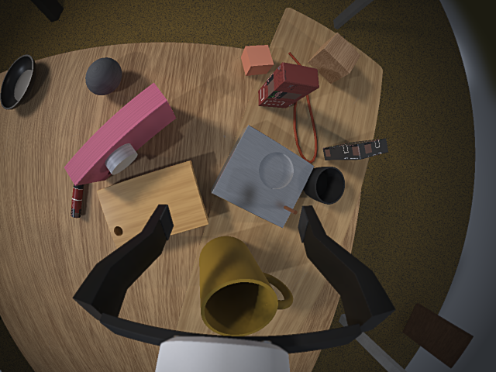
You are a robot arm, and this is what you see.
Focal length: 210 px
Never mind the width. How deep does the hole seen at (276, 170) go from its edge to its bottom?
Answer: 5 millimetres.
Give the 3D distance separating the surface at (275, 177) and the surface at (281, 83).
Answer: 105 millimetres.
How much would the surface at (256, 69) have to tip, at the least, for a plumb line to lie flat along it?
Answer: 1 deg.
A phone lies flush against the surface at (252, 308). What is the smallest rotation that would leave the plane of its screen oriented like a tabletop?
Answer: 90 deg.
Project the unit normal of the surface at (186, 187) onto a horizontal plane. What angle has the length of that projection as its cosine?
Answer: 90 deg.
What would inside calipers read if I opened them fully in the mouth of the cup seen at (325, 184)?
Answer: 42 millimetres.
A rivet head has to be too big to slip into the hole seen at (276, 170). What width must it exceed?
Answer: 41 millimetres.
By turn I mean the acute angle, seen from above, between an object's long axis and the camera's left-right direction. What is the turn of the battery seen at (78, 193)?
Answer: 75 deg.
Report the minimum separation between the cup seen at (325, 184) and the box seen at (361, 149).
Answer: 12 millimetres.
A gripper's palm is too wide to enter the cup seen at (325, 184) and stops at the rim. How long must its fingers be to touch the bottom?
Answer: 34 millimetres.
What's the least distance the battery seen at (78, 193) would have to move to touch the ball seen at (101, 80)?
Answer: 101 millimetres.
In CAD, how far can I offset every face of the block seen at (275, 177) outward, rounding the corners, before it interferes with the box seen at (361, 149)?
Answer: 34 millimetres.
